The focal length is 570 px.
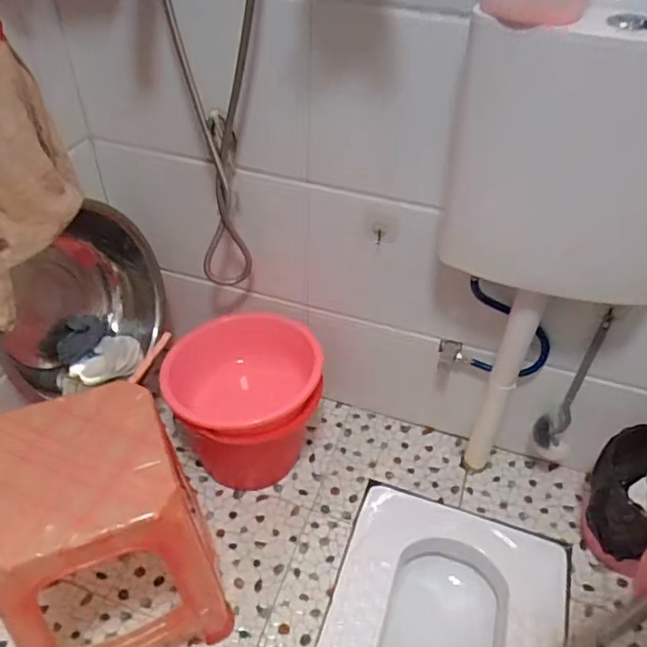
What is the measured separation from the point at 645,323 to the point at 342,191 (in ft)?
1.89

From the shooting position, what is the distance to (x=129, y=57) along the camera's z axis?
89.1 cm

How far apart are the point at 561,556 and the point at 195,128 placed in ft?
3.58

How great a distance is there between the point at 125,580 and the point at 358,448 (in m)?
0.56

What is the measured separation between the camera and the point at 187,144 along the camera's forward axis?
1.01 metres

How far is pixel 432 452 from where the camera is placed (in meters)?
1.33

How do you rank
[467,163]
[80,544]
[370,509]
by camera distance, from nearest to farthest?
[80,544] → [467,163] → [370,509]

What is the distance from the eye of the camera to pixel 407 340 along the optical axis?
1.25m

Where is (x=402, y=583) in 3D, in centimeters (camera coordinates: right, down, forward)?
(16.6, 55.0, 119.7)

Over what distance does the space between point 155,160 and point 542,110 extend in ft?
2.27

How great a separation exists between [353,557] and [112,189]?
88.7 cm

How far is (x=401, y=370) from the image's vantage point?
131.1 centimetres

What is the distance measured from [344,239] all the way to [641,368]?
1.990ft

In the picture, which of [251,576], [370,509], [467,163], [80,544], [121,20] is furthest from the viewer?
[370,509]

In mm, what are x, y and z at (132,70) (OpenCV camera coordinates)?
(-307, -407, 910)

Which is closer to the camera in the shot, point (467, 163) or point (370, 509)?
point (467, 163)

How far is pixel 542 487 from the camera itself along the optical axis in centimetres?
128.0

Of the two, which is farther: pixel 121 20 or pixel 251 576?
pixel 251 576

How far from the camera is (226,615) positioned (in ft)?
3.40

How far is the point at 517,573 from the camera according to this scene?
3.633 feet

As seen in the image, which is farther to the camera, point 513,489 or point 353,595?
point 513,489

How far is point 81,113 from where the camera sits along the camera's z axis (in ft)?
3.39

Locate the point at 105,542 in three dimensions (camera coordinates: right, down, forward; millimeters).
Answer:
(-276, 277, 715)
